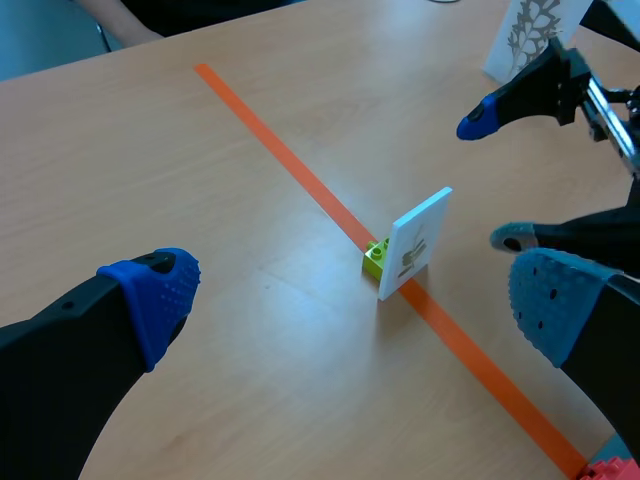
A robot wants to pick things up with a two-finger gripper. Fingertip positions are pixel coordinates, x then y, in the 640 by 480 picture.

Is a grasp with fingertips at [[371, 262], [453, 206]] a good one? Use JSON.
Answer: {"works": true}

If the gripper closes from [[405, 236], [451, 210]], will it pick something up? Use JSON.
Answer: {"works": false, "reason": "finger_hits_object"}

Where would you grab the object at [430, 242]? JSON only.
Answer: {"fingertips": [[373, 259], [455, 212]]}

